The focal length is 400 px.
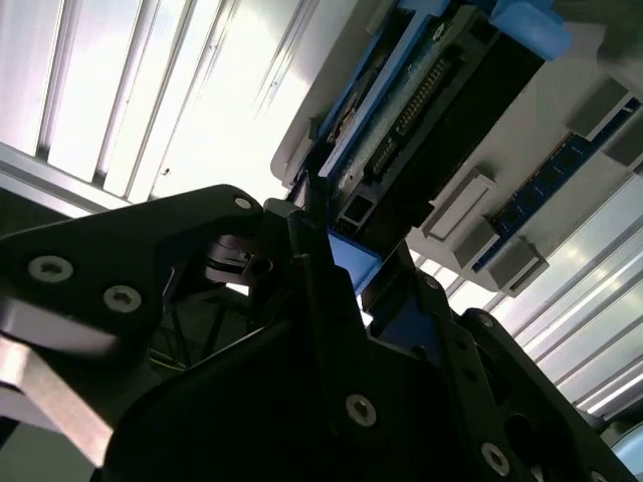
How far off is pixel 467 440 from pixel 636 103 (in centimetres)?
24.0

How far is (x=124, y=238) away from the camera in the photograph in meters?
0.078

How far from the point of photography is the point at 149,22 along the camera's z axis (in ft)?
0.769

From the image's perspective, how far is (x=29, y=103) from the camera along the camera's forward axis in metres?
0.261

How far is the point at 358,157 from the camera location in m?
0.134

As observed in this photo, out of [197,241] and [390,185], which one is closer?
[197,241]

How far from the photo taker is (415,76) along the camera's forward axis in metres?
0.114

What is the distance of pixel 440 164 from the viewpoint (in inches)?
4.43

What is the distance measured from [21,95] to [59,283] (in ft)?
0.881

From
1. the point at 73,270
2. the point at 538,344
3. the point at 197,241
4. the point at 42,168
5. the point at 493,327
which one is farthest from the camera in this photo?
the point at 538,344

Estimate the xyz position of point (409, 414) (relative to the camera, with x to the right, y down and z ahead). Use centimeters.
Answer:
(1.7, 3.3, 7.5)

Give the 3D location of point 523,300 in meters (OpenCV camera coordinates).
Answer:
(0.171, 0.052, 0.332)

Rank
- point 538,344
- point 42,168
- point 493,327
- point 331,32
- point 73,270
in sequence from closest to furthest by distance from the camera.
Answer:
point 73,270, point 493,327, point 331,32, point 42,168, point 538,344

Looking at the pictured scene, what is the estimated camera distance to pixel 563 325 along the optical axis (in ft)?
1.130

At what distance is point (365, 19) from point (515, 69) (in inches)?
6.01

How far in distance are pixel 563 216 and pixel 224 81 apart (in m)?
0.250

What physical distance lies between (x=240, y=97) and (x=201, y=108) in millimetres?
27

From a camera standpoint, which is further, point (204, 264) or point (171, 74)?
point (171, 74)

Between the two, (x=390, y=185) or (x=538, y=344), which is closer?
(x=390, y=185)

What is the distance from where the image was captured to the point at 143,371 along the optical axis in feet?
0.220

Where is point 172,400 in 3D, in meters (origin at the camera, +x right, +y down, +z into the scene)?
(-0.022, 0.025, 0.060)

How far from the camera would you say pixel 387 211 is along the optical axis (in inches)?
4.76

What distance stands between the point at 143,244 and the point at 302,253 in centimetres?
3.6
